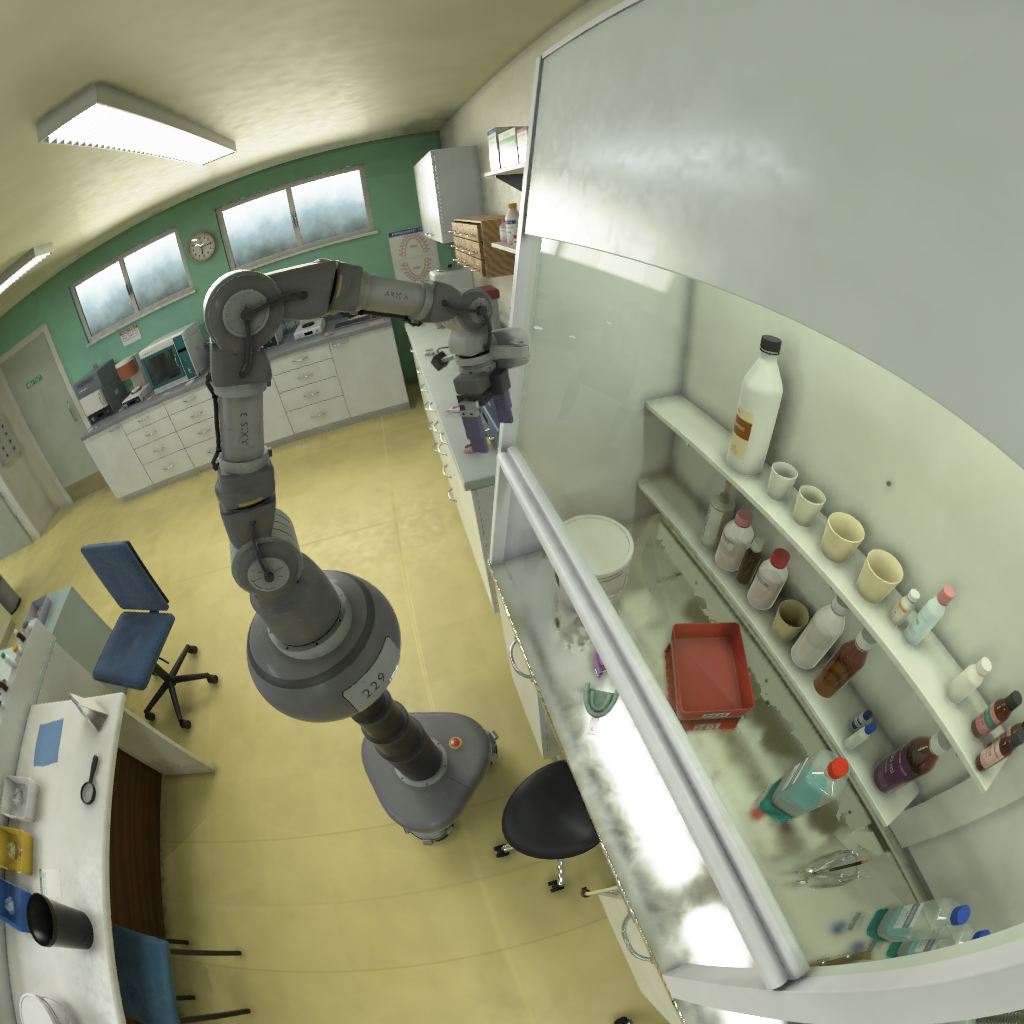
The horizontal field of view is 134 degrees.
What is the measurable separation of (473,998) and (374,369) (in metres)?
4.066

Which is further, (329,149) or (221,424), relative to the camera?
(329,149)

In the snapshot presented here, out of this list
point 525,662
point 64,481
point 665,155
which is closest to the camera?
point 665,155

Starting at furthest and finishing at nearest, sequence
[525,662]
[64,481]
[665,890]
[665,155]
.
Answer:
[64,481] → [525,662] → [665,890] → [665,155]

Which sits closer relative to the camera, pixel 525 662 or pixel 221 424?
pixel 221 424

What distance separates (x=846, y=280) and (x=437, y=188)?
281.4 centimetres

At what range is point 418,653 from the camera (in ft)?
6.542

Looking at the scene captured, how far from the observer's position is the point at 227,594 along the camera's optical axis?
2344 millimetres

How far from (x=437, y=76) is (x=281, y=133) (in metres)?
1.094

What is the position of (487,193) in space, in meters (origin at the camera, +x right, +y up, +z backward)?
(-0.151, 1.968, -2.217)

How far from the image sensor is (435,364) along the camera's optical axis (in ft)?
2.404

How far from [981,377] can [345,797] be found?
2.052 meters

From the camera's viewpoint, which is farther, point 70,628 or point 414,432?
point 414,432

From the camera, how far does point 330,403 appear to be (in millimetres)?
3548

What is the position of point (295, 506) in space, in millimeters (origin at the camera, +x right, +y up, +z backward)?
(-1587, 40, -2954)

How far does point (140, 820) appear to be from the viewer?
43.50 inches

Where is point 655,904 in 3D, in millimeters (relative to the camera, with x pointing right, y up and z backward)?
(264, -721, -547)

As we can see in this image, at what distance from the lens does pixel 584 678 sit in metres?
0.946

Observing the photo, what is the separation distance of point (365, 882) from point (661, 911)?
1.250 m

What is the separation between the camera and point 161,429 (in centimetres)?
306.0

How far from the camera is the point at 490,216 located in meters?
2.084

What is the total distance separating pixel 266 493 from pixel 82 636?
2.402 m

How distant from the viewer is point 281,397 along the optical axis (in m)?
3.352
